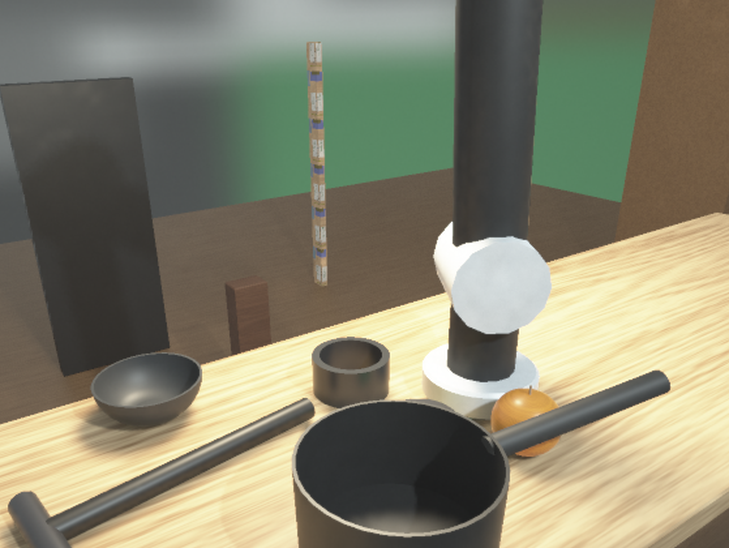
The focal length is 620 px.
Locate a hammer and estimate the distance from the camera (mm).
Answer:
(134, 493), 550 mm

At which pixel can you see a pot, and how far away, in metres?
(415, 492), 0.583 metres

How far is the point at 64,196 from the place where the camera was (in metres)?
2.377

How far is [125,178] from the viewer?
2498 millimetres

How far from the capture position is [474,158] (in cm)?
63.6

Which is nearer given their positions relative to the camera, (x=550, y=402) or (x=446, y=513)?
(x=446, y=513)

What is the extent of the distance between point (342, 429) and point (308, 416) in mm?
138

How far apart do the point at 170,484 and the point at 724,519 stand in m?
1.840

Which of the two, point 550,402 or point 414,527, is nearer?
point 414,527

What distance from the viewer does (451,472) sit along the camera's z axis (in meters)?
0.567

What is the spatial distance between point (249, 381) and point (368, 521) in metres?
0.290

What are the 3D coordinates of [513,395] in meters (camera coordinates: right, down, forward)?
(0.150, 0.124, 0.637)

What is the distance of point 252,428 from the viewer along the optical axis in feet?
2.105

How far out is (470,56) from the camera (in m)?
0.607

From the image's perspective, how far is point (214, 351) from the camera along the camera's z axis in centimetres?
279.9

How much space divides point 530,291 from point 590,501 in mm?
211

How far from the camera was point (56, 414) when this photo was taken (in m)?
0.705

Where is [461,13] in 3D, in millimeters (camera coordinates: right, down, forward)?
(89, -242, 604)
